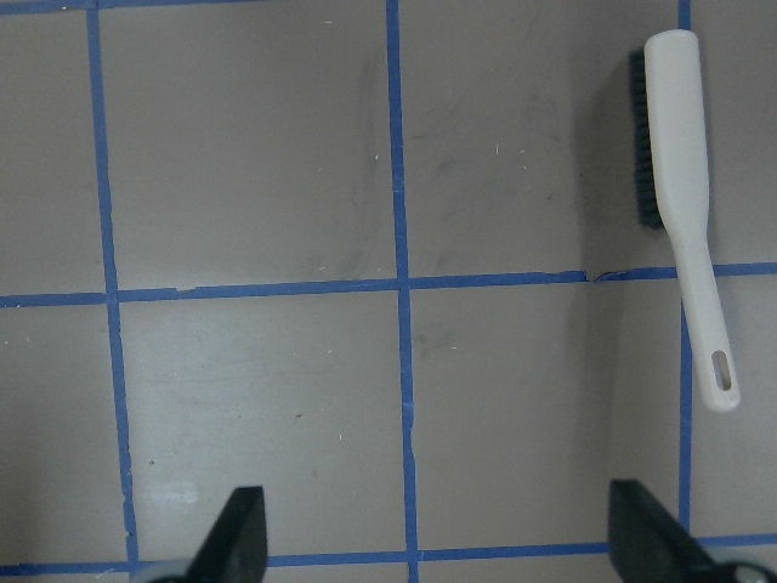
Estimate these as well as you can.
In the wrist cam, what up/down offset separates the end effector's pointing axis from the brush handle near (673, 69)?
up by 19.4 cm
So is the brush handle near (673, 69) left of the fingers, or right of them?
right
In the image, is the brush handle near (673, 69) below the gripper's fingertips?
no
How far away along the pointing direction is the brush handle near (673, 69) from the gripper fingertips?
27.4 cm
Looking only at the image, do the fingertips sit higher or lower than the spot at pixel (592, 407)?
lower
